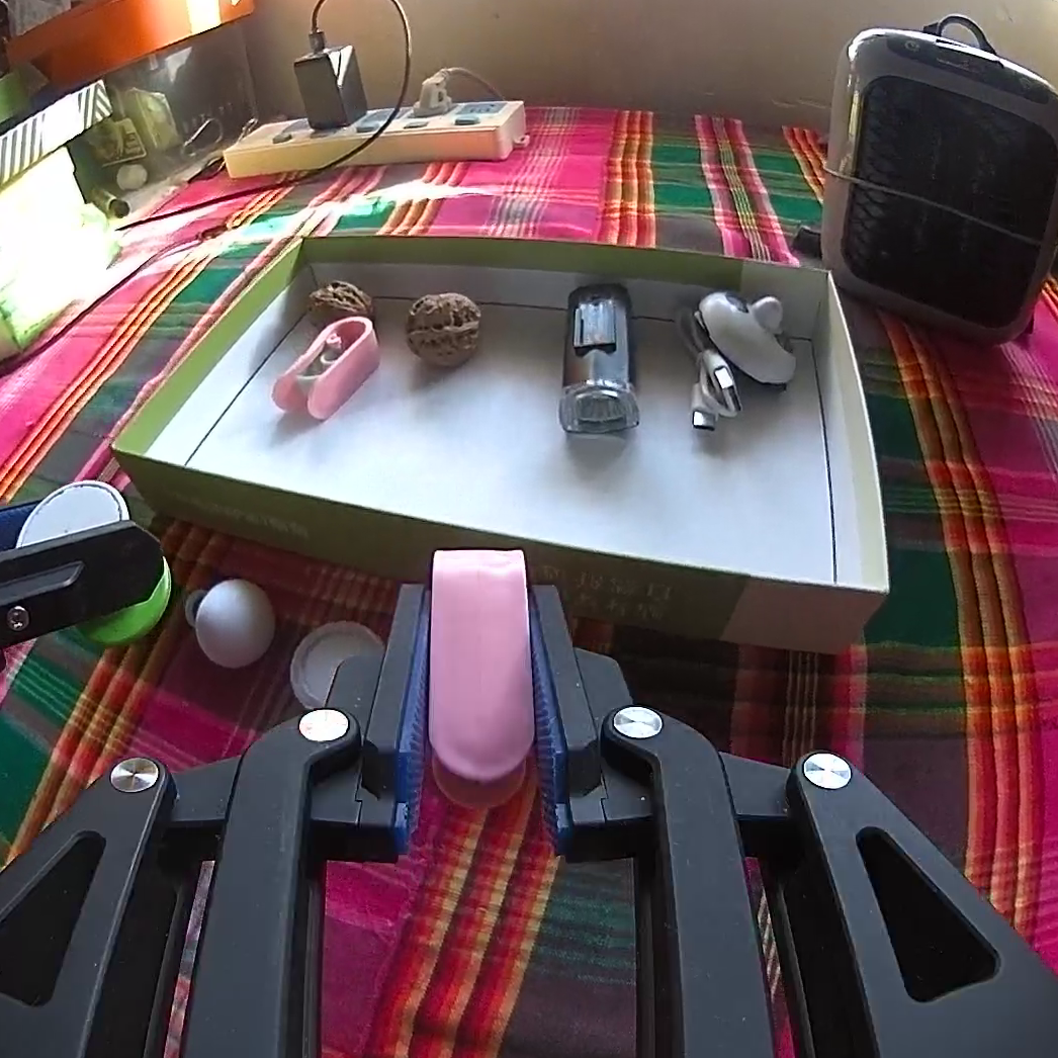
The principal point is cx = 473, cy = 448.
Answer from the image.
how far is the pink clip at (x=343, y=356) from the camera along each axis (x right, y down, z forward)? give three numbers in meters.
(-0.050, -0.036, 0.238)
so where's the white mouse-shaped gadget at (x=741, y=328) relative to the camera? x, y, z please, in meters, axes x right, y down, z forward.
(0.099, -0.044, 0.210)
